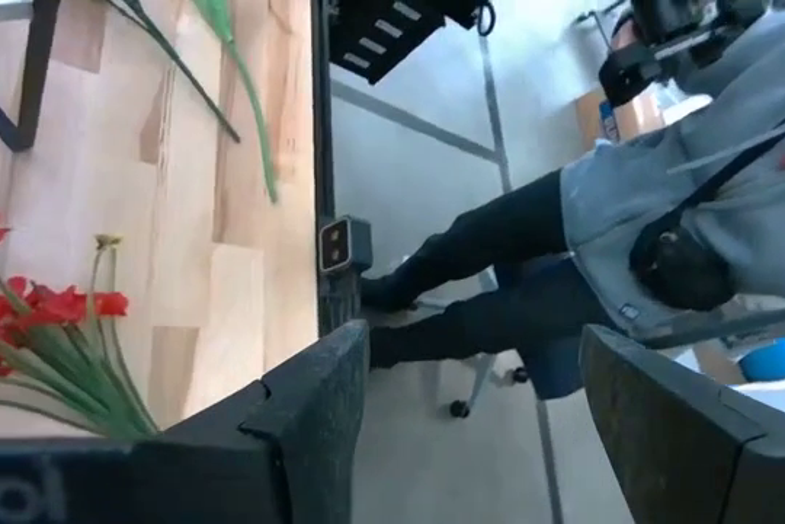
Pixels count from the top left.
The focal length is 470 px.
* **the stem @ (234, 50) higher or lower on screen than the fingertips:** higher
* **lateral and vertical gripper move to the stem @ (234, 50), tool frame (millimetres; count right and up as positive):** [-205, 96]
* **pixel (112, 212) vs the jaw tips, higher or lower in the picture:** higher
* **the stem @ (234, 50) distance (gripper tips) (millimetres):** 449
